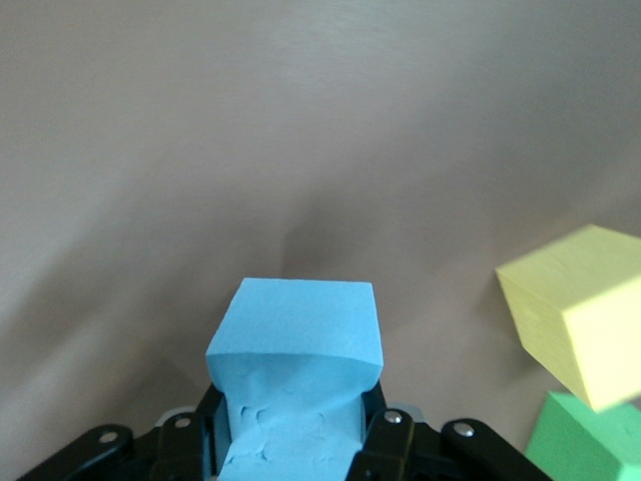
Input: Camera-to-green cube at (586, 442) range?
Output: 22.0 cm
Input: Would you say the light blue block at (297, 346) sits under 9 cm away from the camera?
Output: no
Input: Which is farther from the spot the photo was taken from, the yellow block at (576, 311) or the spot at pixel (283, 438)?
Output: the yellow block at (576, 311)
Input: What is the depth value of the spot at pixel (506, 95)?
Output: 20.2 cm
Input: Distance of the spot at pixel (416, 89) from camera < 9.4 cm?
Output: no
